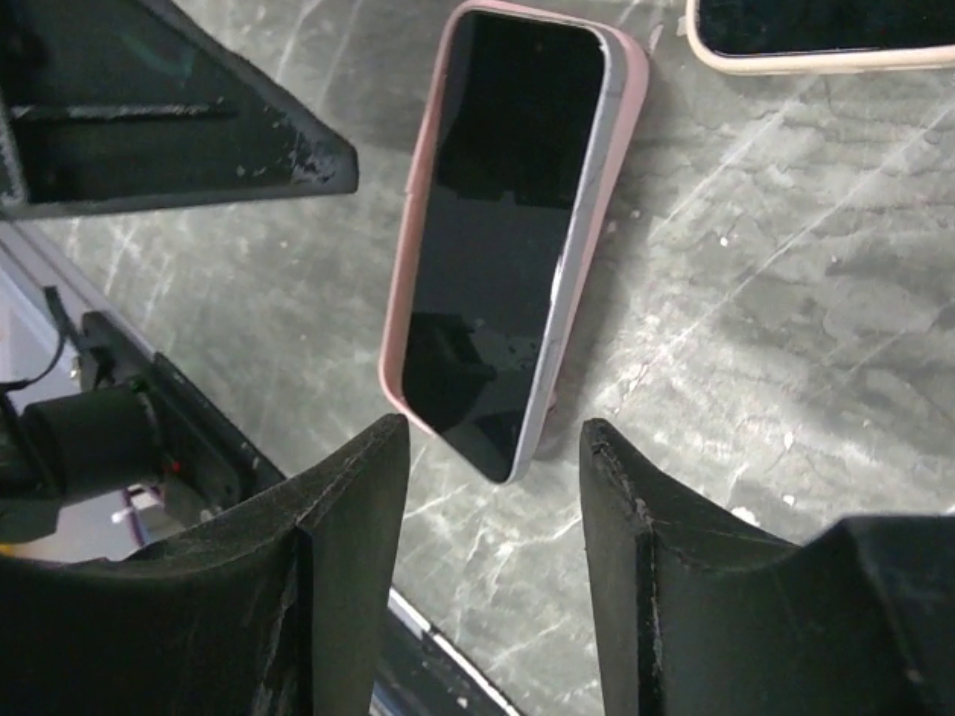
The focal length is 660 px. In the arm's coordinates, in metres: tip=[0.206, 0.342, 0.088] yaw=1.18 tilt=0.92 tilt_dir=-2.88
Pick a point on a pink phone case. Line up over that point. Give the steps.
Pink phone case: at (634, 99)
Where the gripper would land: (653, 373)
Gap right in the image: about 0.000 m
Gap up in the image: about 0.080 m
Image right, in the arm's axes = (cos(yaw), sin(yaw)) = (cos(1.18), sin(1.18)) = (0.381, 0.925)
Image up, in the arm's axes = (-sin(yaw), cos(yaw)) = (-0.925, 0.381)
Move = gap right * image right + gap up * image up = 0.000 * (0.381, 0.925) + 0.080 * (-0.925, 0.381) = (-0.074, 0.030) m
Goal = tip + move = (0.206, 0.342) + (-0.074, 0.030) = (0.132, 0.372) m
Length of the move = sqrt((-0.074)^2 + 0.030^2) = 0.080 m
Lined up before the move (within 0.02 m)? 0.080 >= 0.02, so no
